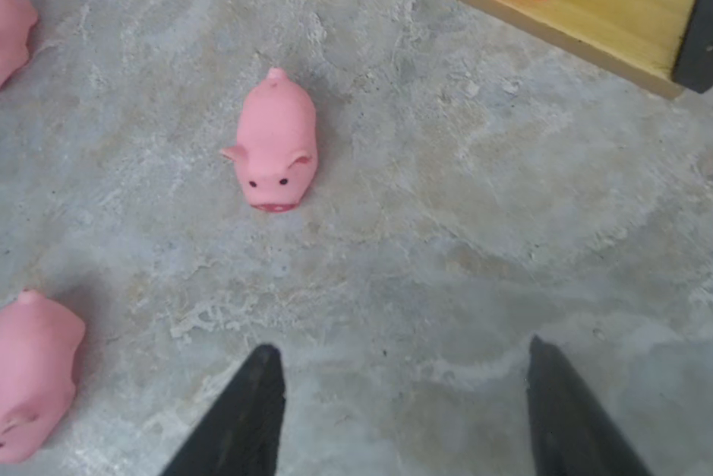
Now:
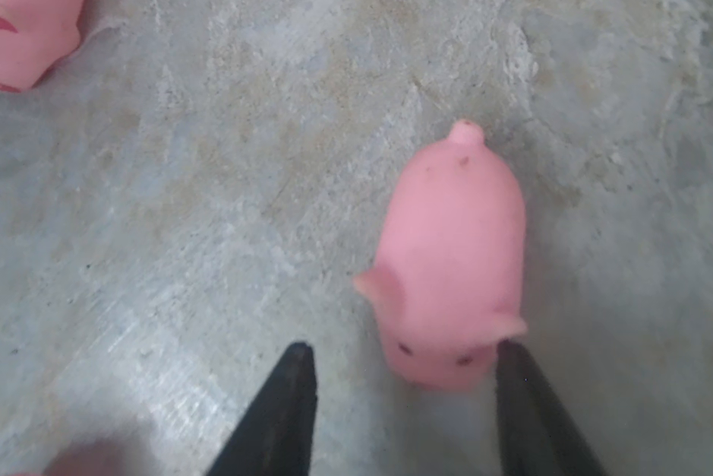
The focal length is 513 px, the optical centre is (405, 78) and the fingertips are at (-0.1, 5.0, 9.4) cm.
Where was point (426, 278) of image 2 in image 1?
[260, 145]
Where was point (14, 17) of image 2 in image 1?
out of view
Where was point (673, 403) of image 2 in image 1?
[401, 188]
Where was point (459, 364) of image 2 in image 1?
[281, 184]
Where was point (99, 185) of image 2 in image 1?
[55, 143]
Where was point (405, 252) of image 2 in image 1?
[248, 135]
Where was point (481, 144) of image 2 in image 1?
[284, 69]
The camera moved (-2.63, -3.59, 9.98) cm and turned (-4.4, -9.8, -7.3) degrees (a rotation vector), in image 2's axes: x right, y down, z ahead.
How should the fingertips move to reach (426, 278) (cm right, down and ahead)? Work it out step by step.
In image 1: (260, 145)
Lens distortion: small
Corrected for the turn = (260, 145) rotated by (4.4, 9.8, 7.3) degrees = (347, 91)
Shift in y = 91 - 278 = -187 px
Pixels from centre = 91 - 78 = 13 px
Depth = (focal length * move down - pixels from centre * move ahead) / shift = (513 * (-3.59) - 13 * 9.98) / (-187) = (-1841.67 - 129.74) / (-187) = -1971.41 / (-187) = 10.5 cm
Right of the camera: about 0.4 cm
Down from the camera: about 3.8 cm
Offset = (right, down, depth) - fingertips = (0.4, 3.8, 10.5) - (-0.1, 5.0, 9.4) = (0.5, -1.2, 1.1) cm
Would closing now pinch that exact spot? maybe
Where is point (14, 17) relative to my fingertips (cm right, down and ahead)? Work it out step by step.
In image 1: out of view, so can't triangulate
Estimated depth: about 13.3 cm
Right of the camera = (x - centre x) * depth / focal length = (14 - 405) * 13.3 / 513 = -10.1 cm
Down from the camera = (y - centre y) * depth / focal length = (17 - 78) * 13.3 / 513 = -1.6 cm
Offset = (right, down, depth) - fingertips = (-10.1, -1.6, 13.3) - (-0.1, 5.0, 9.4) = (-10.0, -6.6, 3.9) cm
Would closing now pinch that exact spot? no
